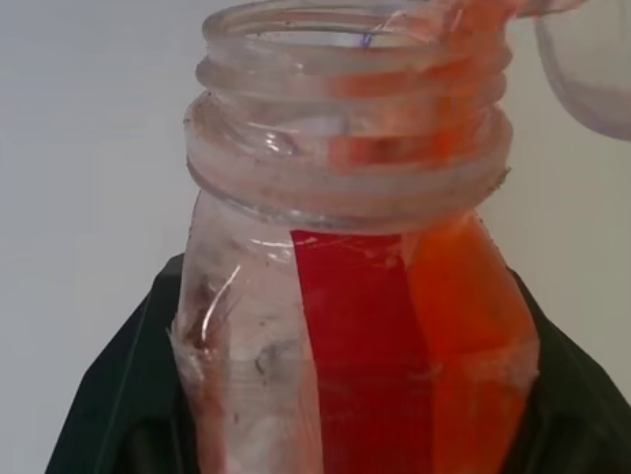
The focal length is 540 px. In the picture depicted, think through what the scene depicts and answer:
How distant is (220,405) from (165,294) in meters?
0.017

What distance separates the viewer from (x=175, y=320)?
70 millimetres

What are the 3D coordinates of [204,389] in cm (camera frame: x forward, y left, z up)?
(6.4, 1.3, -1.8)

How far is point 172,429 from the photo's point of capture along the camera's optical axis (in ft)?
0.201

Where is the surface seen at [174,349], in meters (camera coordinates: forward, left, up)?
(0.067, 0.018, -0.014)

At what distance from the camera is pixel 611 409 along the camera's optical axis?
0.069 m

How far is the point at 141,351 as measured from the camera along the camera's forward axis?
0.068m

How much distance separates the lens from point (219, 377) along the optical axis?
0.207ft

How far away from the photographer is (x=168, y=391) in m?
0.063

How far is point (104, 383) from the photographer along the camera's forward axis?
0.065m

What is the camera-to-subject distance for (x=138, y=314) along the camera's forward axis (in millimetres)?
72
